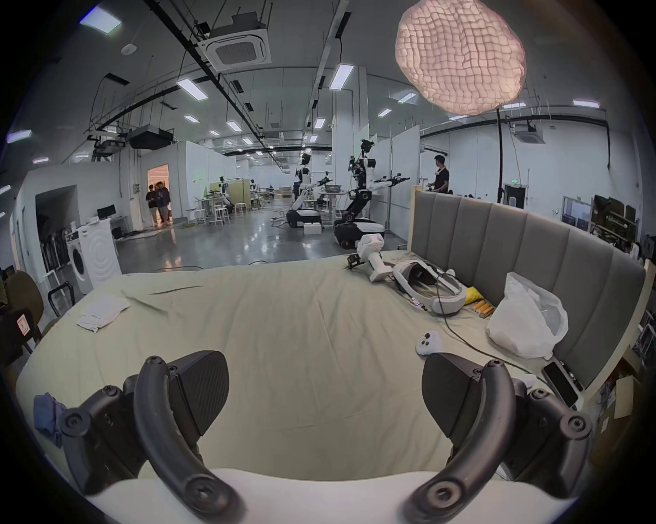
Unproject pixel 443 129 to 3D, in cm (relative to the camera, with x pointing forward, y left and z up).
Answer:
(544.1, -445.4, 514.4)

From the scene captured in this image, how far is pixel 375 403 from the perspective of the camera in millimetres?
293

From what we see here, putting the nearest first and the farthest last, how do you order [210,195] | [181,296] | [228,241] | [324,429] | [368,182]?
[324,429], [181,296], [368,182], [228,241], [210,195]

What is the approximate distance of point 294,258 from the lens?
2.338m

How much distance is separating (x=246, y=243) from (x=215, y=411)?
10.727ft

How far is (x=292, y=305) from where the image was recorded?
1.963ft

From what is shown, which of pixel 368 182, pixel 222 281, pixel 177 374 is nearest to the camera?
pixel 177 374

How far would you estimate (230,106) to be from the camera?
14.980 ft

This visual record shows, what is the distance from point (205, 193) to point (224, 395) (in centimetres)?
763.1

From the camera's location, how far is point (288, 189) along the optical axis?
20.785 ft

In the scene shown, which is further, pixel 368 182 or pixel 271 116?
pixel 271 116

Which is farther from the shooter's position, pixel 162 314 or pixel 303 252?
pixel 303 252

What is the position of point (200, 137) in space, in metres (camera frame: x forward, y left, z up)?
(5.199, 4.767, 4.652)

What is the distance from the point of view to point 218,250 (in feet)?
8.964

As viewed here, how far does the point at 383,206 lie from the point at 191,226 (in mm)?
5200

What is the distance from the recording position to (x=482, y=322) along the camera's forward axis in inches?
18.37

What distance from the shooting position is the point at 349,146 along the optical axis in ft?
16.808

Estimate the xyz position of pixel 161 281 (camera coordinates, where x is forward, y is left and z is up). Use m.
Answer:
(0.710, 0.812, -0.093)

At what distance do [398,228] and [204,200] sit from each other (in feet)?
18.960

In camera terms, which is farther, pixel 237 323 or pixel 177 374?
pixel 237 323

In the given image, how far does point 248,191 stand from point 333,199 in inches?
139.82

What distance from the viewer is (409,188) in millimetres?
2543

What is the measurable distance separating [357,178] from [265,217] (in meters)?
3.344
